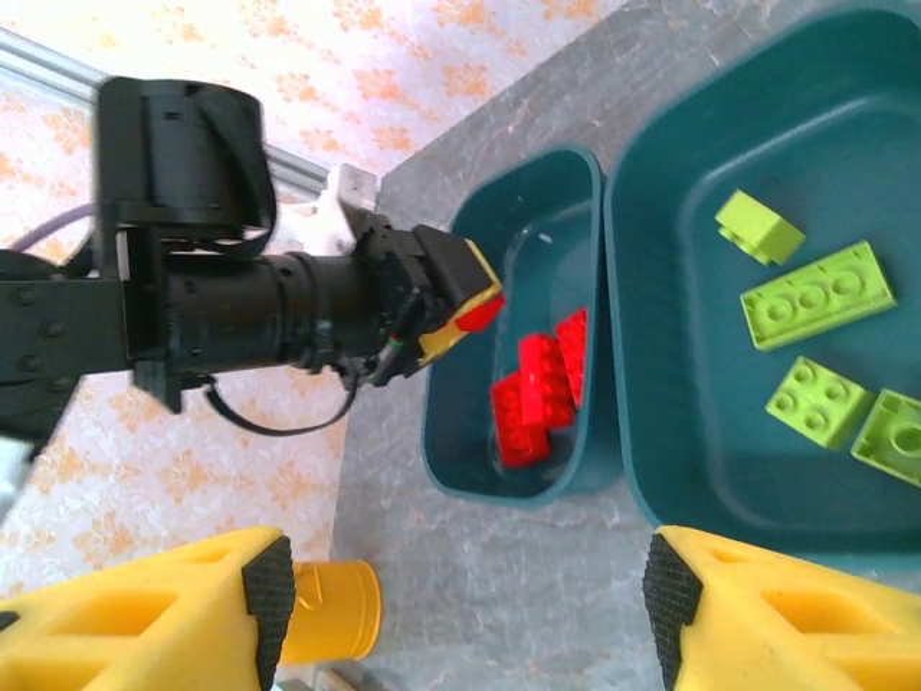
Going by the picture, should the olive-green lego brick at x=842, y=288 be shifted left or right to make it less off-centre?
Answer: left
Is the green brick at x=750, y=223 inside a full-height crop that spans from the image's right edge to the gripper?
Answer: yes
